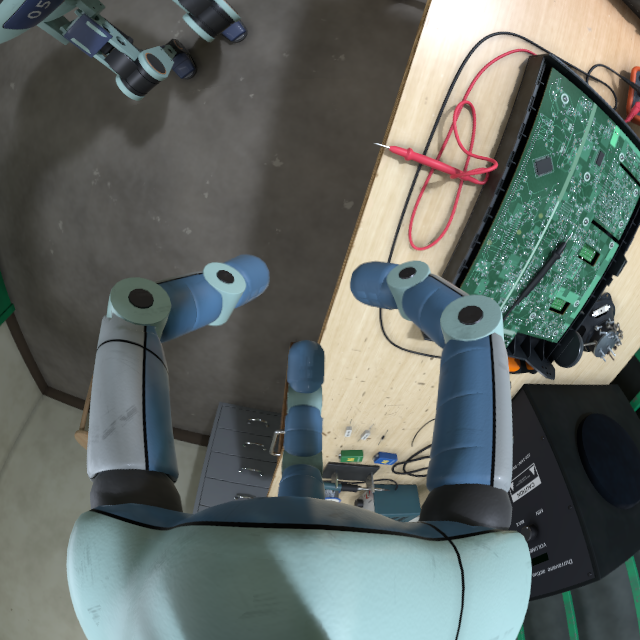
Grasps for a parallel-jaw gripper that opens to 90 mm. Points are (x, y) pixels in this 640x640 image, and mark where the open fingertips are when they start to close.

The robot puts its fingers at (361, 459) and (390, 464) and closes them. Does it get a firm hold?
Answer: No

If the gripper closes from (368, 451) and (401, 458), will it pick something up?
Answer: Yes

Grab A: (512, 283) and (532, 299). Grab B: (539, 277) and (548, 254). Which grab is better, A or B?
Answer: A

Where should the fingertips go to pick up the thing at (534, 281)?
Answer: [[529, 262], [547, 281]]

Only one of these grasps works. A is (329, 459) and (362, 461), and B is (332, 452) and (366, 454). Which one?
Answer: B

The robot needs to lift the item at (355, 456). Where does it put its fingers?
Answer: [[330, 452], [369, 454]]

